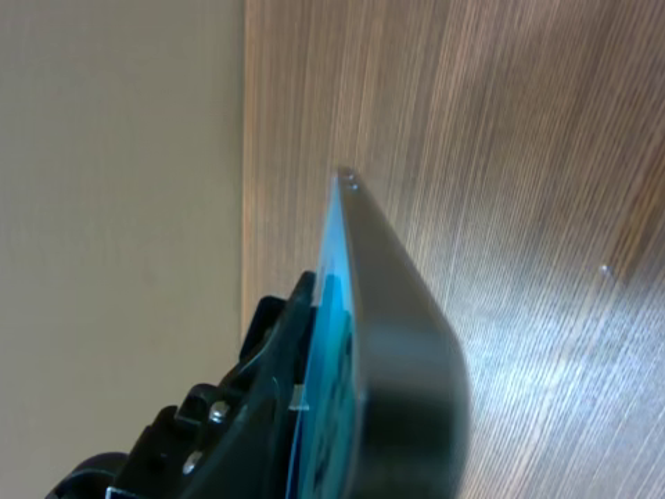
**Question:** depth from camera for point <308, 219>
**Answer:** 470 mm, roughly.

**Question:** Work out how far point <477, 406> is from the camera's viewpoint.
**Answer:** Approximately 381 mm.

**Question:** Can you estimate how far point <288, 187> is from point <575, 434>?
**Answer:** That's roughly 333 mm.

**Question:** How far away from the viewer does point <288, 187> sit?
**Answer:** Somewhere near 479 mm.

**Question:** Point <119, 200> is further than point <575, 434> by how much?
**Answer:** Estimated 108 mm.

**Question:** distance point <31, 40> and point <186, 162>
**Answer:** Around 173 mm.

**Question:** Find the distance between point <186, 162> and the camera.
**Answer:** I'd say 472 mm.

